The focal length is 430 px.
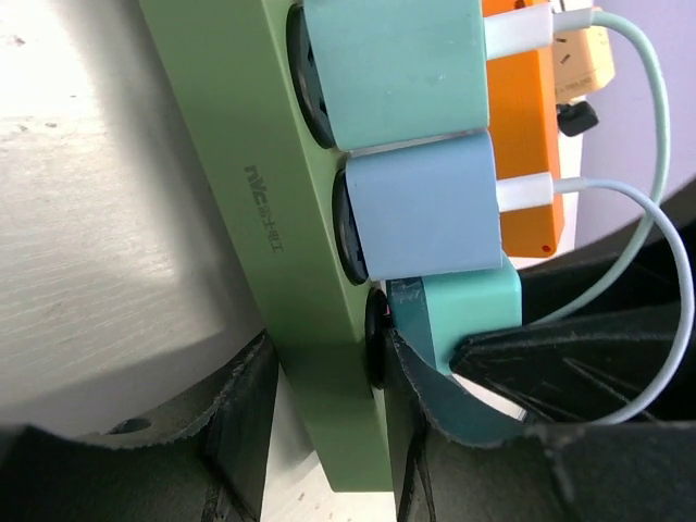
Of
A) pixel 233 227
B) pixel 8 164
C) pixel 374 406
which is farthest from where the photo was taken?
pixel 374 406

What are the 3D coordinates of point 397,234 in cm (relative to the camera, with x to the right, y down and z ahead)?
(1.2, -0.9, 12.3)

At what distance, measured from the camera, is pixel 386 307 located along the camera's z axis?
5.88 inches

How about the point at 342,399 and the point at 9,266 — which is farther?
the point at 342,399

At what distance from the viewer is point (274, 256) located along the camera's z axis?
0.390 feet

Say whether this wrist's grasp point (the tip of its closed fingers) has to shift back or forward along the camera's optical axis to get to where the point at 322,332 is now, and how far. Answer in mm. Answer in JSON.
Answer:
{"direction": "back", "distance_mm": 19}

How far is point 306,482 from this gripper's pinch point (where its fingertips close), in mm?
85

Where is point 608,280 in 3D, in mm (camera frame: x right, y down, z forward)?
(91, 6, 152)

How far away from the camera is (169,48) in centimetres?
9.7

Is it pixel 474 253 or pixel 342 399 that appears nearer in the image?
pixel 474 253

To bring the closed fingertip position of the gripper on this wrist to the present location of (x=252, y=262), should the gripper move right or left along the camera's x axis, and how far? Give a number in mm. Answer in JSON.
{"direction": "left", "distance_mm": 21}

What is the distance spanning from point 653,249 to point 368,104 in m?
0.120

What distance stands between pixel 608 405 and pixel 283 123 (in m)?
0.145

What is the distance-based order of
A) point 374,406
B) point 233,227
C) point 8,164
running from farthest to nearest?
point 374,406 > point 233,227 > point 8,164

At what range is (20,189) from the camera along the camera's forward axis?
0.093 meters

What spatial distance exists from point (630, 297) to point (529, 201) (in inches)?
3.01

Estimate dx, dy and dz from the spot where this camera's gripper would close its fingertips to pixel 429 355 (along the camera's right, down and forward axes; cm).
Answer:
(3.4, 0.7, 0.1)

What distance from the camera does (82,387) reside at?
10.9cm

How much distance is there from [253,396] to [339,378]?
0.045m

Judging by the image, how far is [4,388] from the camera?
9.6cm

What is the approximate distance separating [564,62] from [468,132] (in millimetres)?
249

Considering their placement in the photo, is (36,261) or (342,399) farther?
(342,399)

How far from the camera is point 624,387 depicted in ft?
0.474

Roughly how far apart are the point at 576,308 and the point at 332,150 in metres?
0.114

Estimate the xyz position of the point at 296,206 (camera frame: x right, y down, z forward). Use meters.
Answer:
(-0.015, -0.015, 0.111)

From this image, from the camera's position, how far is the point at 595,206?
2.213 feet

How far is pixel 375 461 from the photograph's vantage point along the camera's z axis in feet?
0.516
